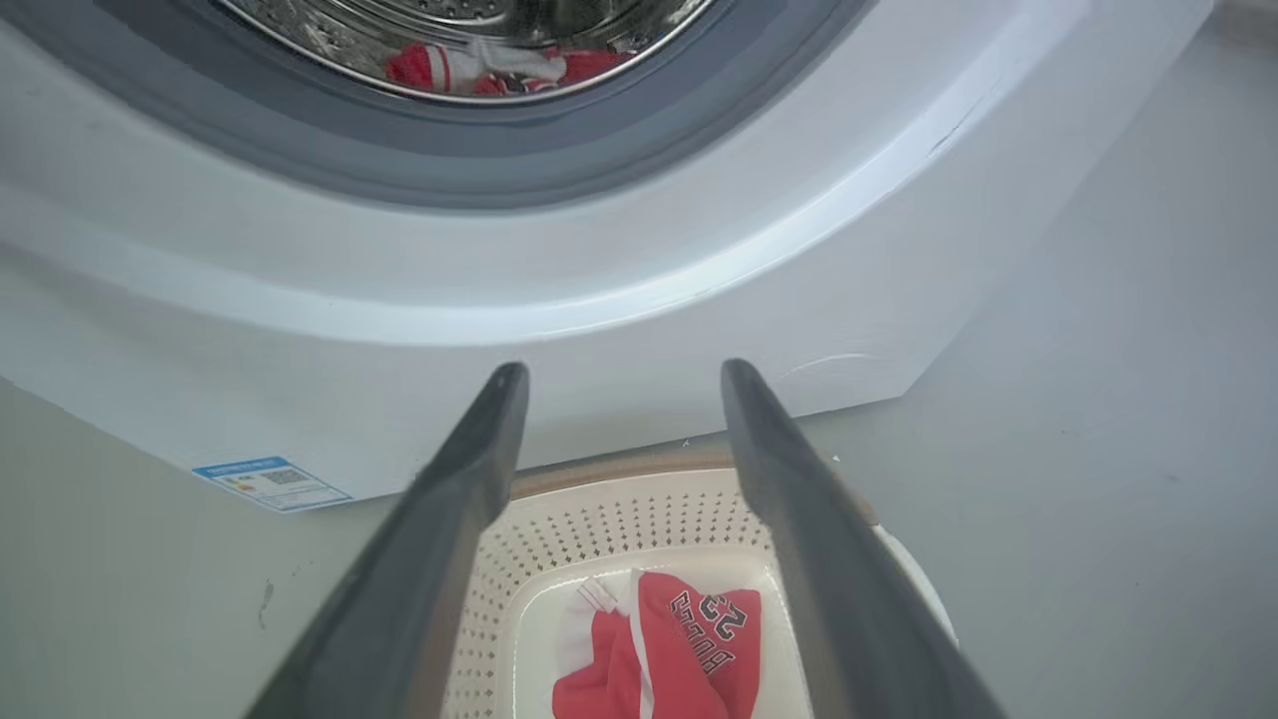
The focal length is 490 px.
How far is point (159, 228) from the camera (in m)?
0.213
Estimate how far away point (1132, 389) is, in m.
0.503
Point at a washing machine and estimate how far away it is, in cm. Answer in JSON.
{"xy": [356, 198], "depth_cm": 22.1}
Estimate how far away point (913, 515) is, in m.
0.447
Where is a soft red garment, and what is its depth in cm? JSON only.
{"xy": [690, 632], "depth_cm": 36.1}
